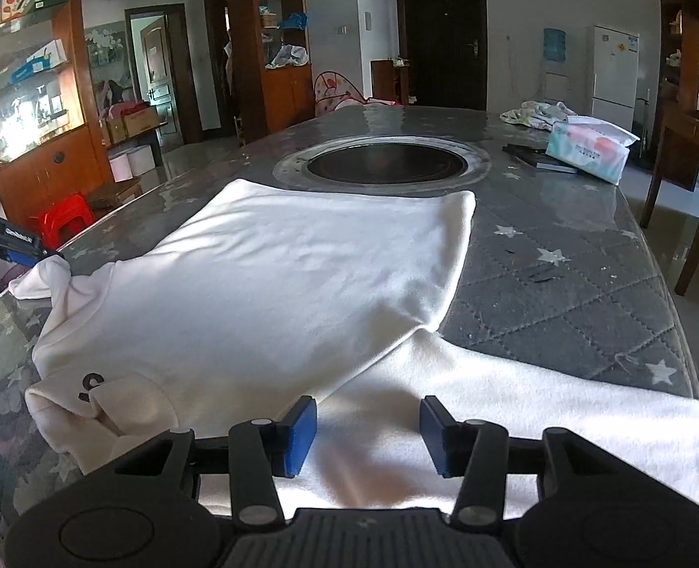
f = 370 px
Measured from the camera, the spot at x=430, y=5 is 346 cm away.
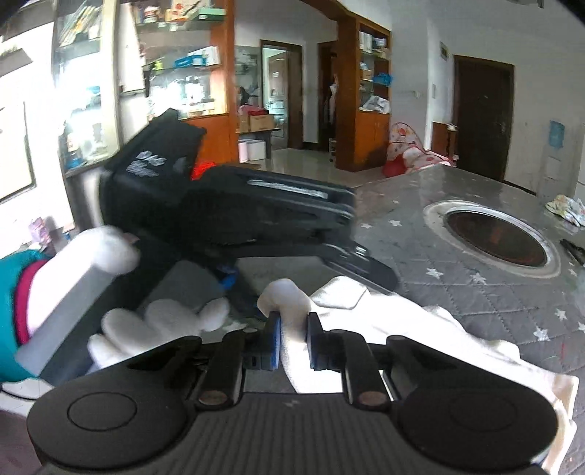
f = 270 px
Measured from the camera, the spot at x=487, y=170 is 338 cm away.
